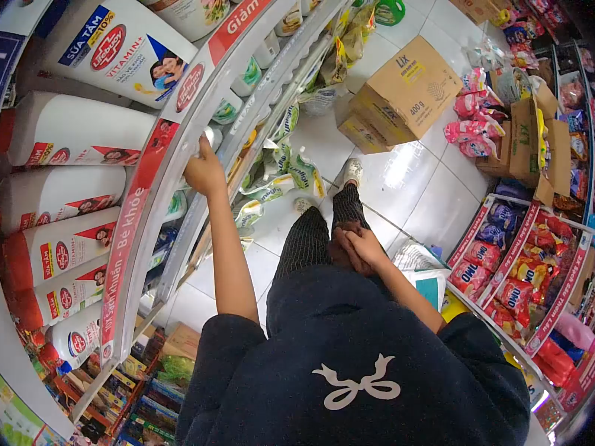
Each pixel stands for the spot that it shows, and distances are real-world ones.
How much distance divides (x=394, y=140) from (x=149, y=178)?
808mm

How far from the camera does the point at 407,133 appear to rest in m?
0.666

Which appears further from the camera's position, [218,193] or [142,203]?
[218,193]

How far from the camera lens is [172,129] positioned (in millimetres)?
247

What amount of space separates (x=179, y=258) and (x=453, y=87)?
1.099 metres

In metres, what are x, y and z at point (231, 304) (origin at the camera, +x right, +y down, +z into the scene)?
(-0.095, 0.119, 0.310)

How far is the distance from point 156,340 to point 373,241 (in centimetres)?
157.9

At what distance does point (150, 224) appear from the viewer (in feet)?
0.992

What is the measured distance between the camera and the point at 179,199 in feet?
1.773

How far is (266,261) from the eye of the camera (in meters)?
1.251

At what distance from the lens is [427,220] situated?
4.167ft

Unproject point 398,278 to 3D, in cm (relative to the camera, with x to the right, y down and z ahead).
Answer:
(19.9, 10.7, 41.0)

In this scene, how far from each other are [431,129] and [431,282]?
35.92 inches

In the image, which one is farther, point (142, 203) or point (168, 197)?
point (168, 197)

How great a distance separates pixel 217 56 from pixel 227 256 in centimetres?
28.6

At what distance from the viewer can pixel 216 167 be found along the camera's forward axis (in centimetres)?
34.7

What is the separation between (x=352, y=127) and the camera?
0.952 metres

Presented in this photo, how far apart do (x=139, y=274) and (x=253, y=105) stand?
45.7 centimetres

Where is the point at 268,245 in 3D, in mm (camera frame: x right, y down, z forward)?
(-159, 126, 1259)

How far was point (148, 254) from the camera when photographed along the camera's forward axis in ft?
1.118
